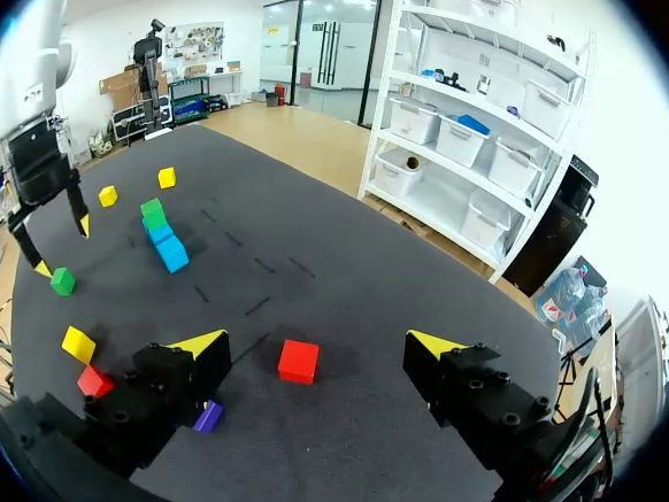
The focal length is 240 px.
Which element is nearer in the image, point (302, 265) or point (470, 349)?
point (470, 349)

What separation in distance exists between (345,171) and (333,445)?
6.631 feet

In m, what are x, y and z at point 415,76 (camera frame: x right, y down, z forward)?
(0.452, -0.950, 1.020)

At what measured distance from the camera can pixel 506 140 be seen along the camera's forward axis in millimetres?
1163

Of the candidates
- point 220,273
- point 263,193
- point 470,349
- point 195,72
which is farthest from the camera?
point 195,72

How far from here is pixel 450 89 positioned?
0.94 m

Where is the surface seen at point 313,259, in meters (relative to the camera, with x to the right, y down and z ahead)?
(-0.027, 0.010, 0.312)

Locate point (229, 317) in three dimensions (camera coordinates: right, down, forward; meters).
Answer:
(-0.112, 0.072, 0.236)

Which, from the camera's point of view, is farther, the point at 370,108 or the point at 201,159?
the point at 370,108

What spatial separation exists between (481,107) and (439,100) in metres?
0.56

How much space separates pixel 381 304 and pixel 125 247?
380 mm

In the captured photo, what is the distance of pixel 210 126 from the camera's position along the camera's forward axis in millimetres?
2498

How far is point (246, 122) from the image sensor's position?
2.67m

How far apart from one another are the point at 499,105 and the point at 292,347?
171.8 centimetres

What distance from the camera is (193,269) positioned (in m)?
0.27

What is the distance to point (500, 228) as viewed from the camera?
3.732 feet

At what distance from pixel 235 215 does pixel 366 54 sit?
10.601 ft

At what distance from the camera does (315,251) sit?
0.32 meters

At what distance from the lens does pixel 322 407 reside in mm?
186

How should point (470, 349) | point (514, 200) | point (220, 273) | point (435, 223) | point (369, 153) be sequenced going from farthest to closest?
point (369, 153) → point (435, 223) → point (514, 200) → point (220, 273) → point (470, 349)

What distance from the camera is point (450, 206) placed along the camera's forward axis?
1.54 metres

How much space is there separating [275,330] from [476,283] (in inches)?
11.30
